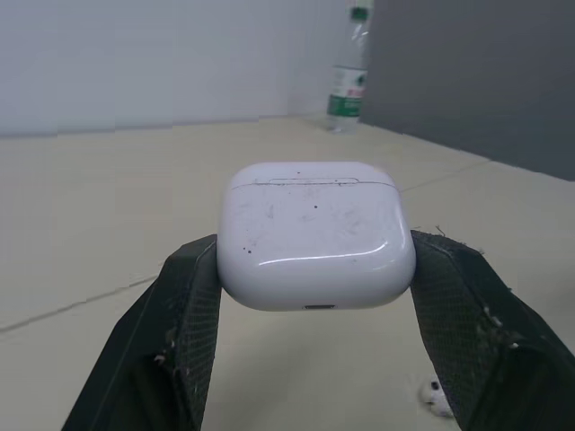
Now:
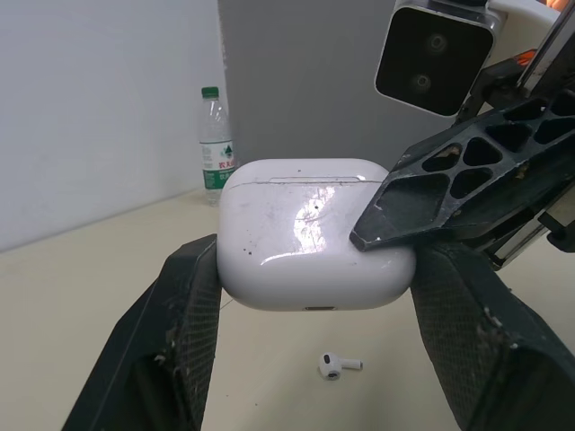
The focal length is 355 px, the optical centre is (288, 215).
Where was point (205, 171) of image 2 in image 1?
[331, 96]
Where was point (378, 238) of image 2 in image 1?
moved
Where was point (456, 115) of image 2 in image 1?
out of view
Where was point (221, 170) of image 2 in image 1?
[348, 97]
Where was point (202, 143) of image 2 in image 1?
[337, 66]
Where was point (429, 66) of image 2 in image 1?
out of view
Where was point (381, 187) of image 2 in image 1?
moved
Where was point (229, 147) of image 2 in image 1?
[362, 77]
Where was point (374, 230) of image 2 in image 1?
moved
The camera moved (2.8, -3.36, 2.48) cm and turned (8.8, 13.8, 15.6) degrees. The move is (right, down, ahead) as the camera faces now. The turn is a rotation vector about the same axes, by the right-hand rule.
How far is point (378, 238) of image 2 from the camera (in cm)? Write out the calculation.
In image 1: it moved, so can't triangulate
Depth ≈ 8.2 cm
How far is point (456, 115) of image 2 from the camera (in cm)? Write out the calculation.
In image 1: out of view, so can't triangulate
Depth ≈ 15.0 cm
